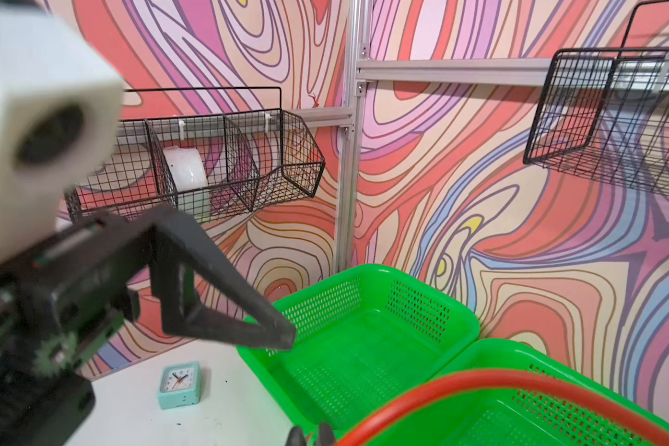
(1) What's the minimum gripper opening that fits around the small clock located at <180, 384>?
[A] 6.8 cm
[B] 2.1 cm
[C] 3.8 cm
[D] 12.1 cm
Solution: [A]
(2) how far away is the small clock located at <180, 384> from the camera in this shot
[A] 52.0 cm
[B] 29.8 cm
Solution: [A]
